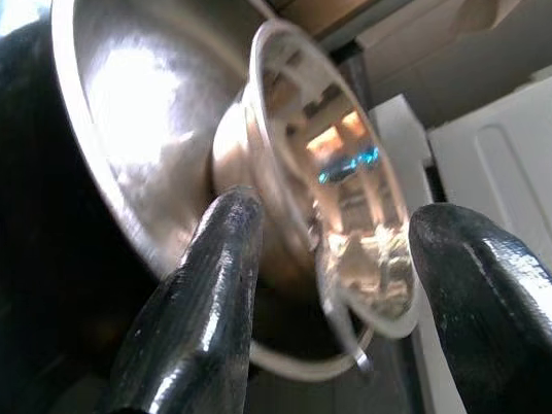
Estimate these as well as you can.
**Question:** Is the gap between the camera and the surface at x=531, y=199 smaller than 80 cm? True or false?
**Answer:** True

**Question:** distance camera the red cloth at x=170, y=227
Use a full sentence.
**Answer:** I can't answer that: there isn't a red cloth in the photo.

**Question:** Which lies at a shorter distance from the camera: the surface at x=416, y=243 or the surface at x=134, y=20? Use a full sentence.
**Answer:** Measured from the camera, the closer of the surface at x=416, y=243 and the surface at x=134, y=20 is the surface at x=416, y=243.

